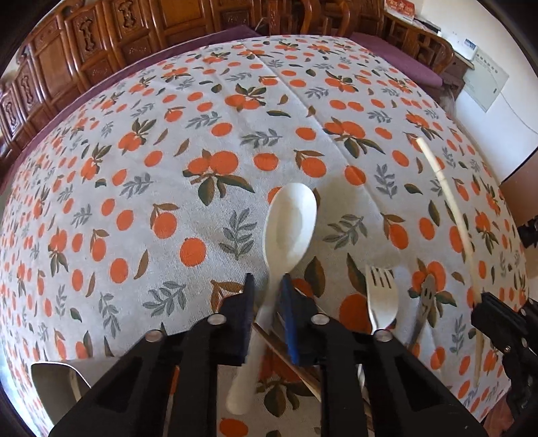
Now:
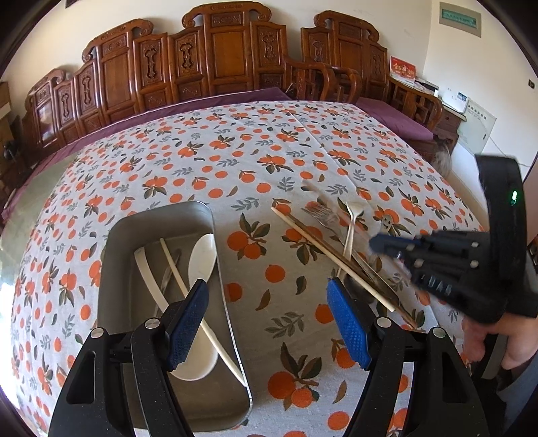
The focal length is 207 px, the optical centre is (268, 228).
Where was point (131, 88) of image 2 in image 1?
[71, 69]
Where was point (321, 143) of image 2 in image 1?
[309, 106]
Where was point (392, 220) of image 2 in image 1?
[435, 287]
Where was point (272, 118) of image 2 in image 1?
[224, 68]
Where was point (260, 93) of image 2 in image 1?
[221, 35]
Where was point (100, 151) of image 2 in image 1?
[26, 176]
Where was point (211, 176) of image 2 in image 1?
[112, 226]
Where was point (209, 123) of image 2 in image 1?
[129, 99]
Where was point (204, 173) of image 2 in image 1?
[104, 220]
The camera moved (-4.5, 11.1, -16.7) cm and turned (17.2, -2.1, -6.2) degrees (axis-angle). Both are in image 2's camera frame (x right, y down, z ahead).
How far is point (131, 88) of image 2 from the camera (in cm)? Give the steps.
Same point in image 1: (71, 69)
Lens distortion: too large to triangulate
Depth by eye: about 81.2 cm
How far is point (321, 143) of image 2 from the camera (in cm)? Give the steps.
Same point in image 1: (309, 106)
Lens distortion: too large to triangulate
Depth by eye: about 39.6 cm
